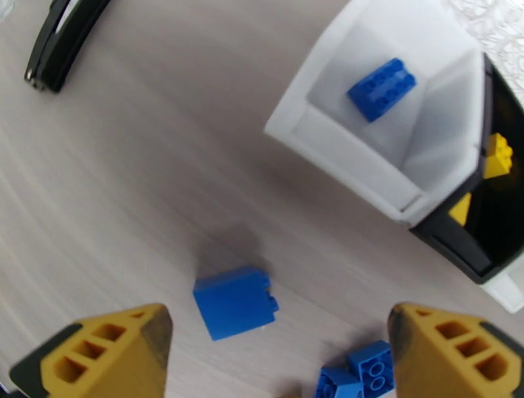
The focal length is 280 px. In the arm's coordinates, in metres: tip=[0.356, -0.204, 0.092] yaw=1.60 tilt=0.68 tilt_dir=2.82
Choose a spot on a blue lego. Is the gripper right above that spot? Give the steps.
Blue lego: at (234, 302)
Going straight down, the gripper lands at: (252, 293)
Error right in the picture: about -0.010 m
Error up in the picture: about -0.005 m
Picture right, in the arm's axes = (cos(yaw), sin(yaw)) = (cos(1.60), sin(1.60)) = (-0.029, 1.000)
Picture up, in the arm's axes = (-sin(yaw), cos(yaw)) = (-1.000, -0.029)
Move = error right * picture right + error up * picture up = -0.010 * (-0.029, 1.000) + (-0.005) * (-1.000, -0.029) = (0.005, -0.010) m
Target = tip + move = (0.356, -0.204) + (0.005, -0.010) = (0.361, -0.214) m
Length of the move = sqrt(0.005^2 + (-0.010)^2) = 0.011 m
Lined up (within 0.02 m)? 0.011 < 0.02, so yes
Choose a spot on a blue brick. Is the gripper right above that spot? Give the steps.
Blue brick: at (382, 88)
Going straight down, the gripper lands at: (252, 293)
Error right in the picture: about 0.101 m
Error up in the picture: about 0.144 m
Picture right, in the arm's axes = (cos(yaw), sin(yaw)) = (cos(1.60), sin(1.60)) = (-0.029, 1.000)
Picture up, in the arm's axes = (-sin(yaw), cos(yaw)) = (-1.000, -0.029)
Move = error right * picture right + error up * picture up = 0.101 * (-0.029, 1.000) + 0.144 * (-1.000, -0.029) = (-0.147, 0.097) m
Target = tip + move = (0.356, -0.204) + (-0.147, 0.097) = (0.209, -0.107) m
Length of the move = sqrt((-0.147)^2 + 0.097^2) = 0.176 m
Lined up (within 0.02 m)? 0.176 >= 0.02, so no
